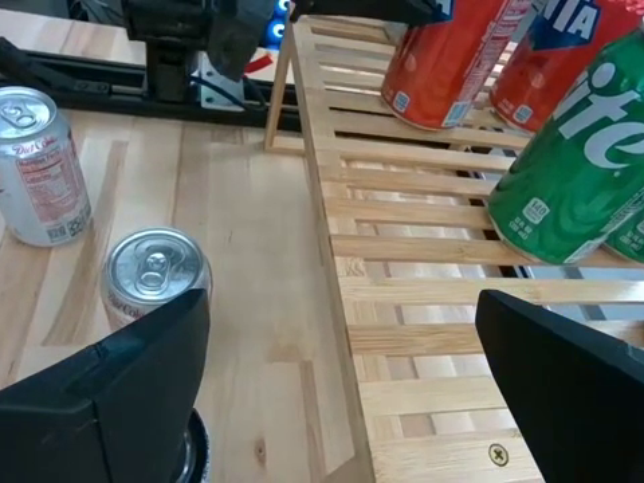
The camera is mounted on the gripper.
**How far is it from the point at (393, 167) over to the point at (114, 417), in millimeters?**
254

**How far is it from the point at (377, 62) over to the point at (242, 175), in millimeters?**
195

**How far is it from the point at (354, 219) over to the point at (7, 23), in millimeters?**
574

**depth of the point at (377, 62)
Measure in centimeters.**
35.9

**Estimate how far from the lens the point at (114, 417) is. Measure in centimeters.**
6.4

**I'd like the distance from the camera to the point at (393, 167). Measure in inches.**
11.5

